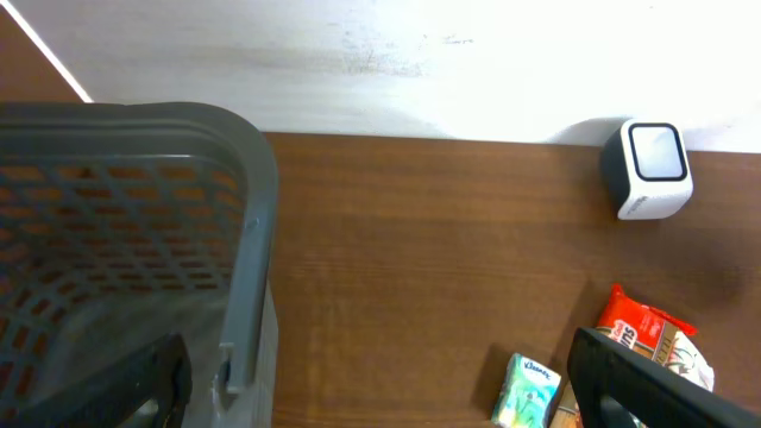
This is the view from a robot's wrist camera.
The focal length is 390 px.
gap fingertips the grey basket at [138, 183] (centimetres) = 25.9
